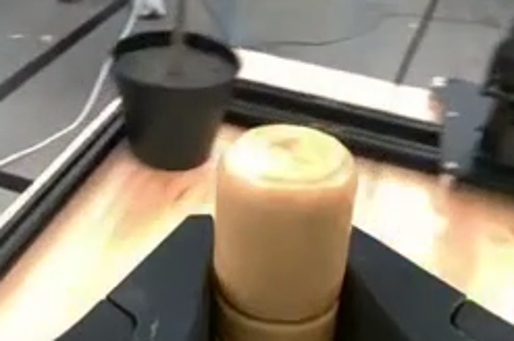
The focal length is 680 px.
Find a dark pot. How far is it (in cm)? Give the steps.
Position in the image: (173, 94)
Edges: (175, 57), (175, 169)
Apparent span = 169 − 57 = 112 px
Physical span ≈ 10.3 cm
Distance from the camera = focal length × physical span / apparent span = 680 × 10.3 / 112 = 62.5 cm
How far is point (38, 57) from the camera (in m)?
2.656
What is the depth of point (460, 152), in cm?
65.9
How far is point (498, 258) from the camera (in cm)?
56.4
